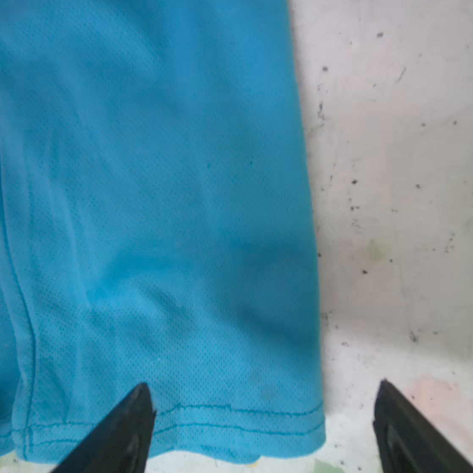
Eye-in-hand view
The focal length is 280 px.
What's the distance from the claw tips to the blue cloth at (103,103)? No need to be exact. 12 cm
